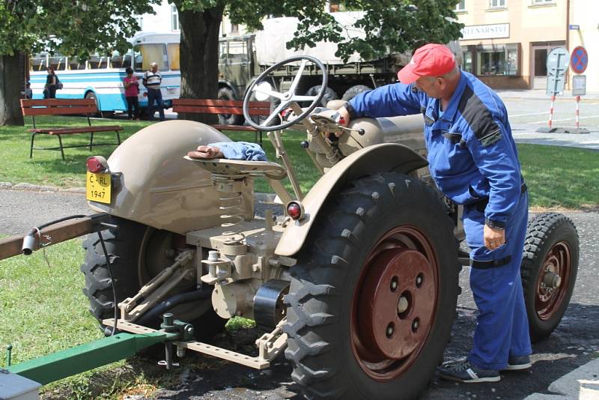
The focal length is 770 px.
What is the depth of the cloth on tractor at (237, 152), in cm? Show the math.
Edge pixels: (209, 146), (263, 149)
Physical span ≈ 27.2 cm
Span in the image = √((263 − 209)² + (149 − 146)²) = 54 px
Distance from the camera = focal length × physical span / span in the image = 770 × 27.2 / 54 = 387.9 cm
